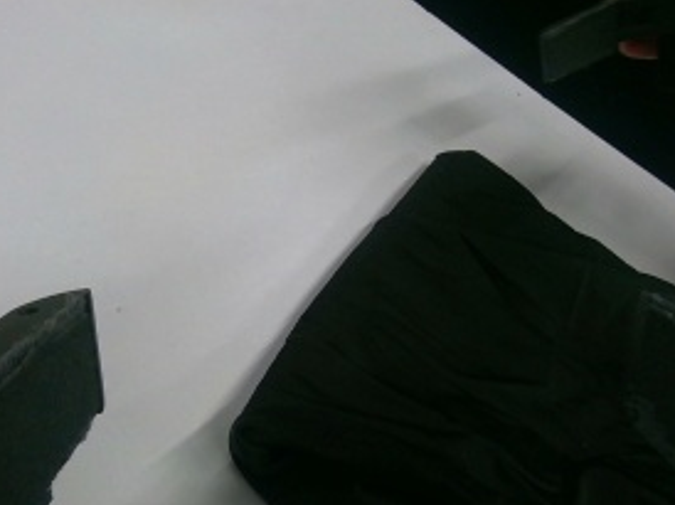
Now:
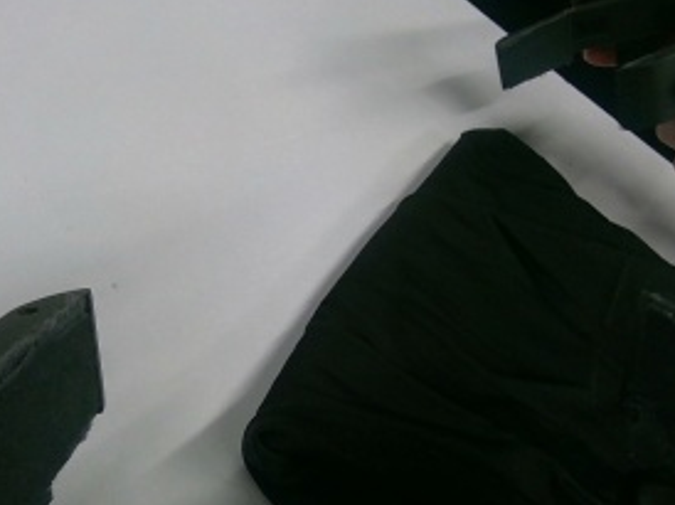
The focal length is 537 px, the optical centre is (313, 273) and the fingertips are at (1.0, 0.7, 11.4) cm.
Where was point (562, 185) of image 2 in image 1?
[531, 201]
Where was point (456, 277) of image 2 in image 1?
[425, 289]
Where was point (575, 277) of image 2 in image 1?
[539, 285]
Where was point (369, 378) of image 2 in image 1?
[340, 382]
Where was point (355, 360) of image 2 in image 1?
[329, 367]
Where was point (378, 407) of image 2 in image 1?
[347, 407]
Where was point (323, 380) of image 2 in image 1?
[299, 384]
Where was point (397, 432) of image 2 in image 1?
[364, 427]
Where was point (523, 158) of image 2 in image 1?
[491, 177]
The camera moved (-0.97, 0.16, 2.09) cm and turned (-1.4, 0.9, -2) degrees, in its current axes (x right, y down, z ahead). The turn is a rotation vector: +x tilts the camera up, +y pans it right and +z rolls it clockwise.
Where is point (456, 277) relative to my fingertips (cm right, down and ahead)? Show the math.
In image 1: (425, 289)
Lens distortion: small
Corrected for the turn = (425, 289) rotated by (1.4, -0.9, 2) degrees = (416, 280)
Disparity in x = 416 - 456 = -40 px
Pixels from centre = 416 - 313 = 103 px
Depth = (focal length · move right - pixels from centre · move ahead) / disparity = (537 · (-0.97) - 103 · 2.09) / (-40) = (-520.89 - 215.27) / (-40) = -736.16 / (-40) = 18.4 cm
Right of the camera = (x - centre x) · depth / focal length = (456 - 313) · 18.4 / 537 = 4.9 cm
Down from the camera = (y - centre y) · depth / focal length = (277 - 273) · 18.4 / 537 = 0.1 cm
From the fingertips = (right, down, depth) - fingertips = (4.9, 0.1, 18.4) - (1.0, 0.7, 11.4) = (3.9, -0.6, 7.0) cm
Between the fingers? no
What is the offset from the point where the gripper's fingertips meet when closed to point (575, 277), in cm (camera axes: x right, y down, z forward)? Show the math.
In image 1: (539, 285)
Lens distortion: small
Corrected for the turn = (539, 285) rotated by (1.4, -0.9, 2) degrees = (529, 280)
Disparity in x = 529 - 575 = -46 px
Pixels from centre = 529 - 313 = 216 px
Depth = (focal length · move right - pixels from centre · move ahead) / disparity = (537 · (-0.97) - 216 · 2.09) / (-46) = (-520.89 - 451.44) / (-46) = -972.33 / (-46) = 21.1 cm
Right of the camera = (x - centre x) · depth / focal length = (575 - 313) · 21.1 / 537 = 10.3 cm
Down from the camera = (y - centre y) · depth / focal length = (277 - 273) · 21.1 / 537 = 0.2 cm
From the fingertips = (right, down, depth) - fingertips = (10.3, 0.2, 21.1) - (1.0, 0.7, 11.4) = (9.3, -0.5, 9.7) cm
Between the fingers? no
